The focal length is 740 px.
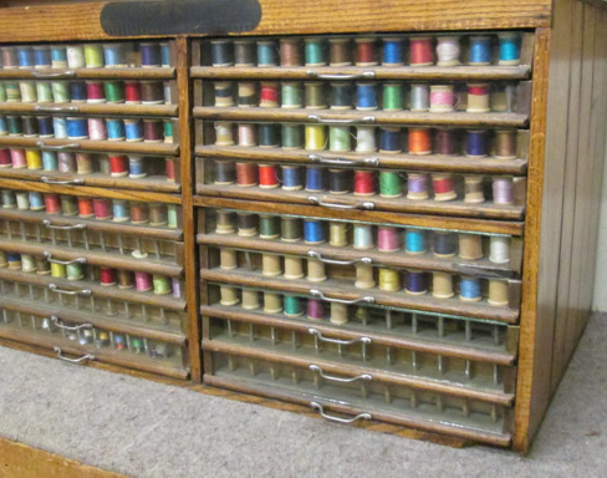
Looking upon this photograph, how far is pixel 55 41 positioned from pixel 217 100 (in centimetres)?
30

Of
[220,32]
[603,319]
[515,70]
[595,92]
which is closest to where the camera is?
[515,70]

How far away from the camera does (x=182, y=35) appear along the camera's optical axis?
1043mm

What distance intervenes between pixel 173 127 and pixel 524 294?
55cm

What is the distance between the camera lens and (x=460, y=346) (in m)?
0.98

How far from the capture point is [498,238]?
94 centimetres

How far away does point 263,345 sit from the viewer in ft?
3.66

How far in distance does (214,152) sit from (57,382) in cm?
45

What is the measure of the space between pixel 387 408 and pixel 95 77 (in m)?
0.66

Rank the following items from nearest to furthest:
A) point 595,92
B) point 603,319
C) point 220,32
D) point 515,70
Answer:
point 515,70, point 220,32, point 595,92, point 603,319

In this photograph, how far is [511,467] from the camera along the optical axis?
3.06ft

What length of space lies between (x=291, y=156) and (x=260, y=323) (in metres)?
0.25

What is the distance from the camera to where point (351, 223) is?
3.41 ft

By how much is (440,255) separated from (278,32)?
0.36 m

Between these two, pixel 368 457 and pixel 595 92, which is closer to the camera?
pixel 368 457

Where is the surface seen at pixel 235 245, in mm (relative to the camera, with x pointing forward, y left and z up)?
(1086, 99, -10)

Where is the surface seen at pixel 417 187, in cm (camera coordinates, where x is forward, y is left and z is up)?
(96, -15, 7)

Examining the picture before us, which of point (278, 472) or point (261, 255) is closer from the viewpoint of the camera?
point (278, 472)

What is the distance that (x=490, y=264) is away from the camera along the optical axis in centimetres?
94

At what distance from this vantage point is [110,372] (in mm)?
1217

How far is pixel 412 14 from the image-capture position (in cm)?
89

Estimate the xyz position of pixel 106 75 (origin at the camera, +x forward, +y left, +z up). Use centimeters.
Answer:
(112, 30, 25)
